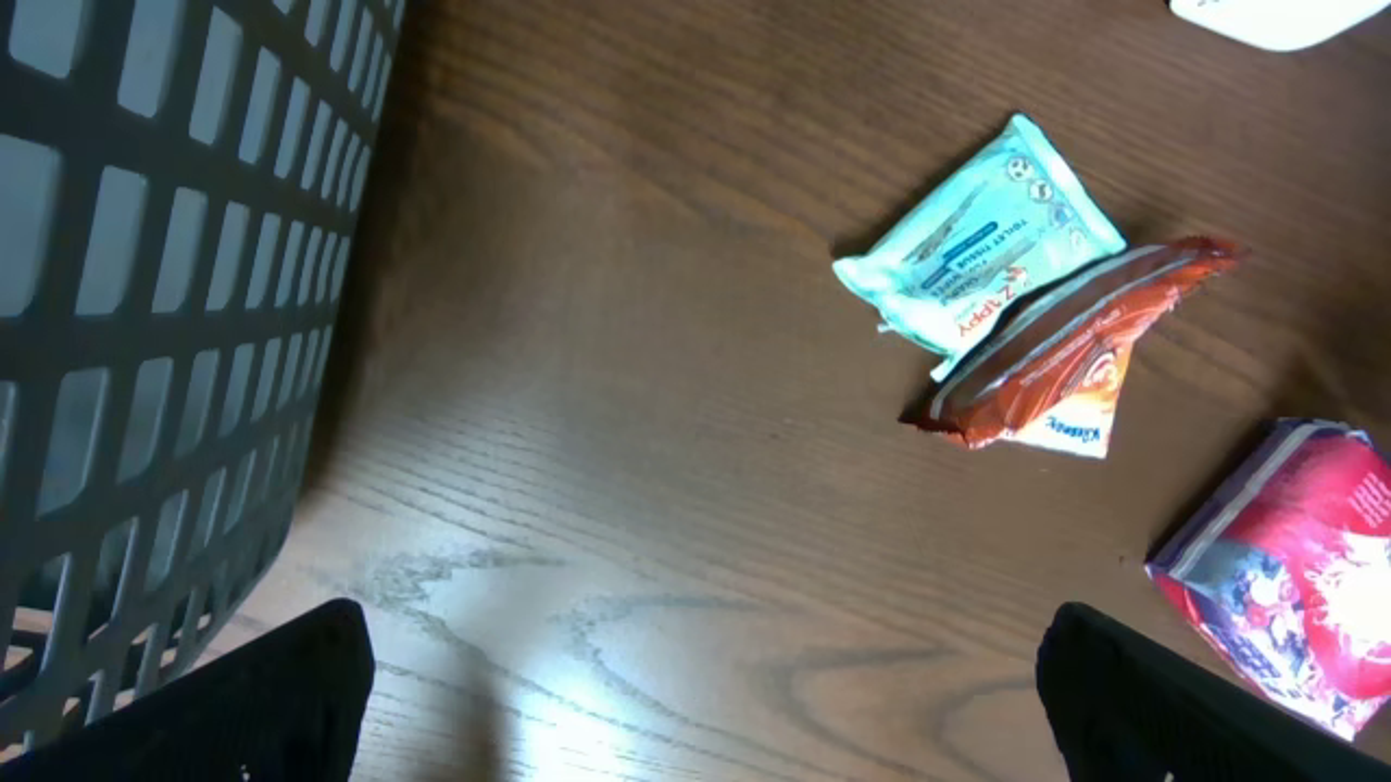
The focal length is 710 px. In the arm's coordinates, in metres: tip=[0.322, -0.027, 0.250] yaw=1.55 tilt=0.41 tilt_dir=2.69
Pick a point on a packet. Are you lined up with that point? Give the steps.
Packet: at (1007, 229)
Spot straight below the gripper: (605, 415)
Error right in the image: about 0.190 m
Error up in the image: about 0.092 m
Image right, in the arm's axes = (cos(yaw), sin(yaw)) = (cos(1.55), sin(1.55)) = (0.021, 1.000)
Image up, in the arm's axes = (-sin(yaw), cos(yaw)) = (-1.000, 0.021)
Move = error right * image right + error up * image up = 0.190 * (0.021, 1.000) + 0.092 * (-1.000, 0.021) = (-0.088, 0.192) m
Goal = tip + move = (0.322, -0.027) + (-0.088, 0.192) = (0.234, 0.165) m
Distance to move = sqrt((-0.088)^2 + 0.192^2) = 0.211 m
Lined up (within 0.02 m)? 0.211 >= 0.02, so no
